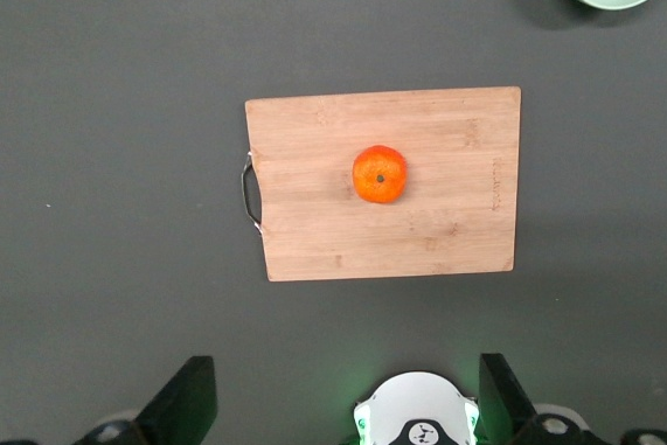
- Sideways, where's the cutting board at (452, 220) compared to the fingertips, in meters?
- 0.106m right
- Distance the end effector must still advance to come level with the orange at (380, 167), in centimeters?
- 35.2cm
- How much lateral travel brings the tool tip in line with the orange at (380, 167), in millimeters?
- 13mm right
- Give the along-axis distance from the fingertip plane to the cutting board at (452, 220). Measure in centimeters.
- 42.2cm
